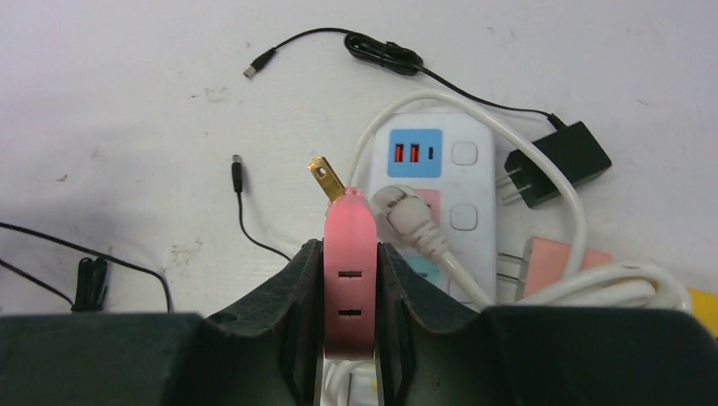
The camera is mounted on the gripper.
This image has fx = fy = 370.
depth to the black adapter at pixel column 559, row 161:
22.3 cm
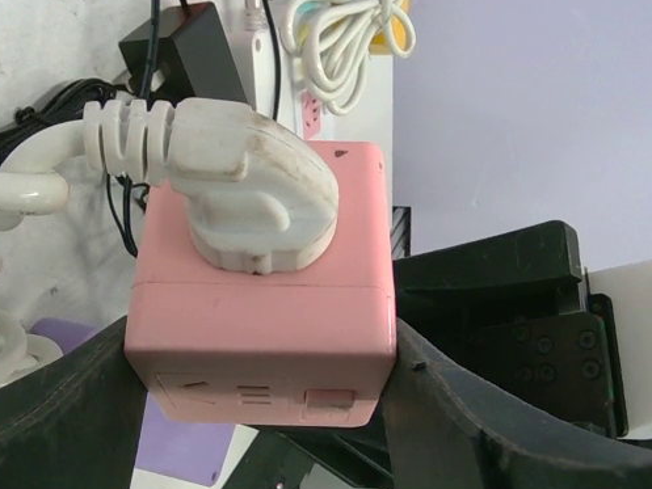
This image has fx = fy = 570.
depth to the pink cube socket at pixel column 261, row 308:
11.9 cm
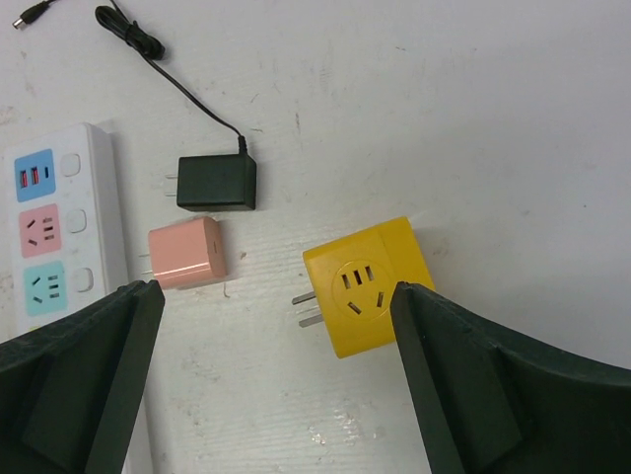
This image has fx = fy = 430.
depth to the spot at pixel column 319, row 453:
27.4 cm
